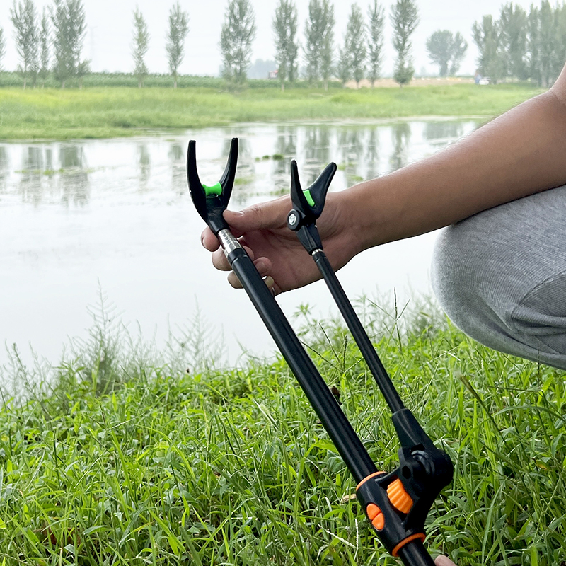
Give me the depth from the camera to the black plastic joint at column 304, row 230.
roughly 1.16 m

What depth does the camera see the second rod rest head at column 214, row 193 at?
roughly 1.23 m

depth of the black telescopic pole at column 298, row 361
roughly 1.09 m

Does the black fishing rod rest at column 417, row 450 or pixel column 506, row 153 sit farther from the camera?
pixel column 506, row 153

